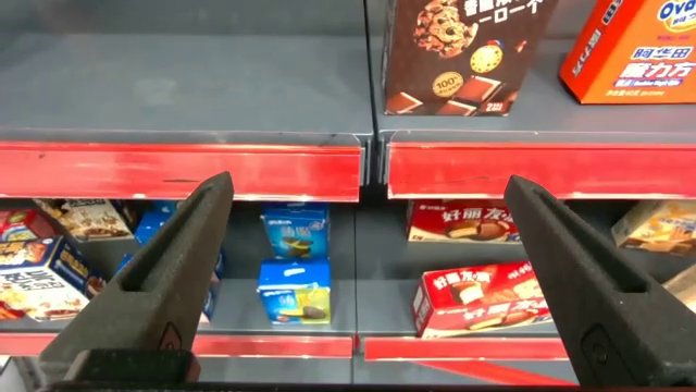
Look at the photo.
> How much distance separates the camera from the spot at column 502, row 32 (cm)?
~20.7 centimetres.
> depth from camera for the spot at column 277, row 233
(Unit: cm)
~57.1 centimetres.
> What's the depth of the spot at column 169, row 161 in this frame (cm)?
~24.9 centimetres.
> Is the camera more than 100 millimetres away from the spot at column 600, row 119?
Yes.
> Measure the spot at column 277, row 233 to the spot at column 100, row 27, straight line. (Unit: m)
~0.345 metres.
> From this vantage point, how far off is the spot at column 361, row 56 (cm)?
~31.5 centimetres.
